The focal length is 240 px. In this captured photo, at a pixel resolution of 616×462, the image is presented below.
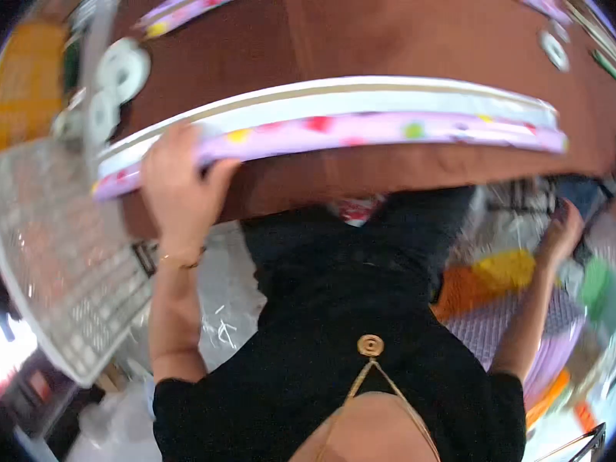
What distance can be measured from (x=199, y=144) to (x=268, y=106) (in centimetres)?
8.0

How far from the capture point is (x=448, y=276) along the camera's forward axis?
99.3cm

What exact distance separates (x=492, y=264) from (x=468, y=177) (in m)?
1.152

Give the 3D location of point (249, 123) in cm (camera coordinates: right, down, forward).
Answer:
(-5.6, -10.2, 20.3)

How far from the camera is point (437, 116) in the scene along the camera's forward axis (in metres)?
0.184

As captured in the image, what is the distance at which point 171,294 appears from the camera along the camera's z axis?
0.255 m

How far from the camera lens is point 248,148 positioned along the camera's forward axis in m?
0.207

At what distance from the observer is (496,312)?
629 millimetres

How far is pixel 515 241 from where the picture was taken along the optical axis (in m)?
1.011

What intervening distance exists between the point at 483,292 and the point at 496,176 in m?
0.833

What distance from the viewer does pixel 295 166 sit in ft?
0.768

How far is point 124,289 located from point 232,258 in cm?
63.3

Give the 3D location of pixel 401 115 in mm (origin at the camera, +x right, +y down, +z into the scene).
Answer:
(87, -107, 188)

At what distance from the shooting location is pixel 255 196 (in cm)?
25.2

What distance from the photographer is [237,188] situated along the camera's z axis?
24.4 cm

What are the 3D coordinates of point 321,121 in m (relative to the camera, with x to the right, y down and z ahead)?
(0.011, -0.098, 0.196)
